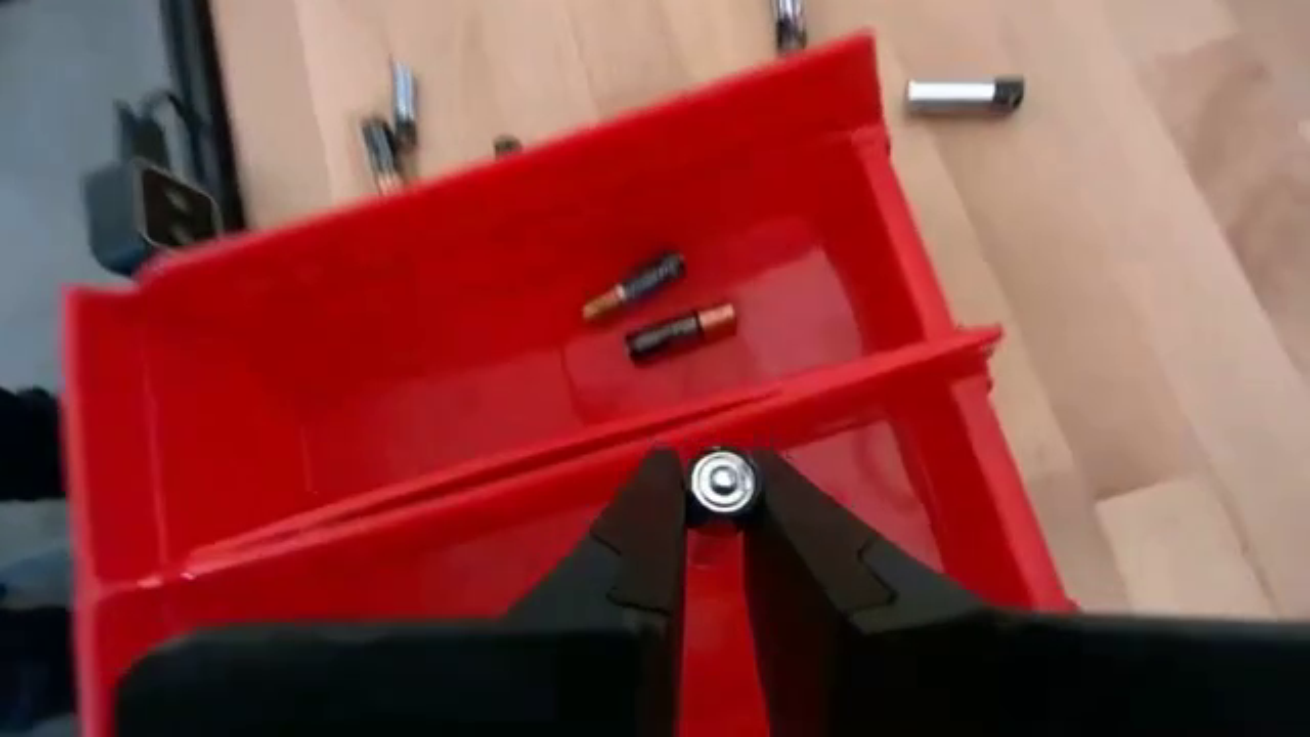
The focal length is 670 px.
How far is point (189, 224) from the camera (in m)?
0.304
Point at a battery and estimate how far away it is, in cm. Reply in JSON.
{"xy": [719, 486], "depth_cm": 9.5}
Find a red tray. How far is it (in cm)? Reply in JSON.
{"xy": [244, 410], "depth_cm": 27.7}
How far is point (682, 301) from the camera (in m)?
0.299
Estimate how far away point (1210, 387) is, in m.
0.267
